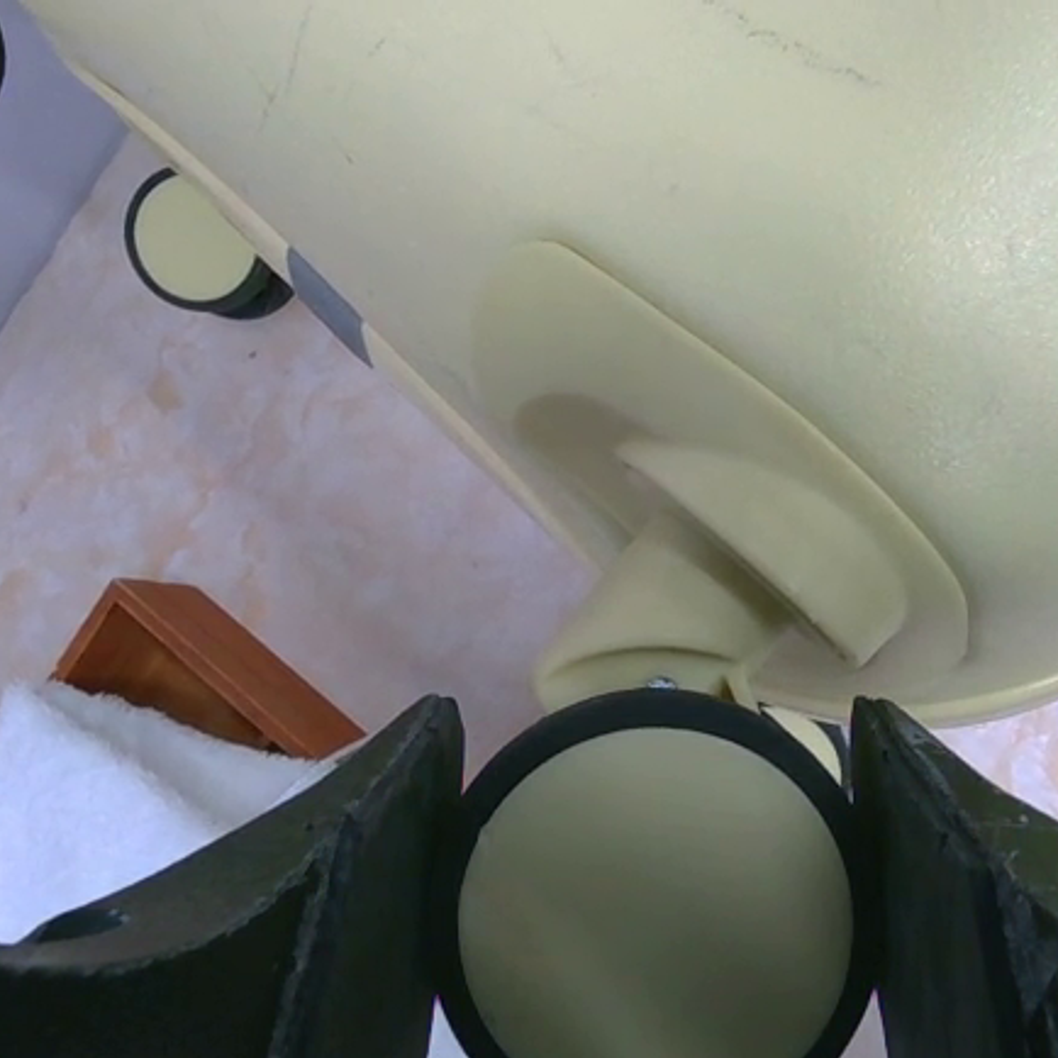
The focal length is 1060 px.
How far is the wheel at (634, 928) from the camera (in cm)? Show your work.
Actual size ≈ 5.1 cm
Opposite edges: (443, 1001), (860, 843)
Apparent size = √((860 - 443)² + (1001 - 843)²) = 446 px
Depth = focal length · actual size / apparent size = 1060 · 5.1 / 446 = 12.1 cm
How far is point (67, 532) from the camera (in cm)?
46.2
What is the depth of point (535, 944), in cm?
12.0
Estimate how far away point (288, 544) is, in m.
0.436
